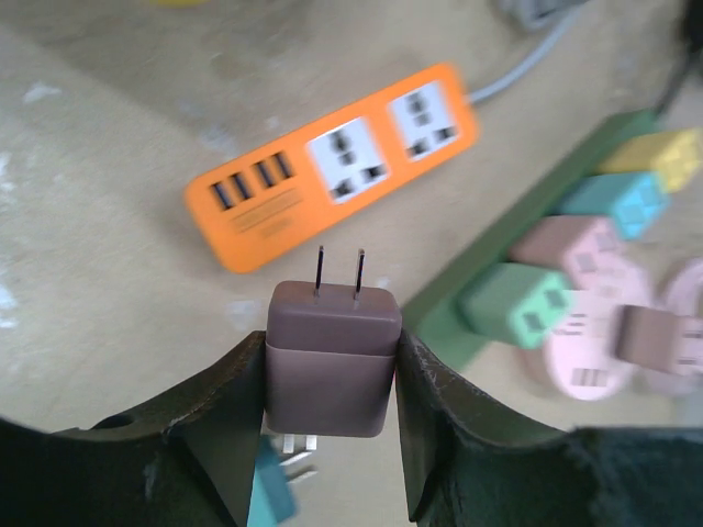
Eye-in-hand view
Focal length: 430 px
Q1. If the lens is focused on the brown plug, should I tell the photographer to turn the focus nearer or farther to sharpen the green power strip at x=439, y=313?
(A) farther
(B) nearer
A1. (A) farther

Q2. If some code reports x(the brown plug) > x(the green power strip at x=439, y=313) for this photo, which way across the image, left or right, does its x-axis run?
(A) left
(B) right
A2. (A) left

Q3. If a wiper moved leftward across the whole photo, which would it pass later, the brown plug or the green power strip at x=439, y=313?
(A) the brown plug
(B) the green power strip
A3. (A) the brown plug

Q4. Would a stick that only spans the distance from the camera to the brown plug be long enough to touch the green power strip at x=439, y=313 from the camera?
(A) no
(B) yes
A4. (A) no

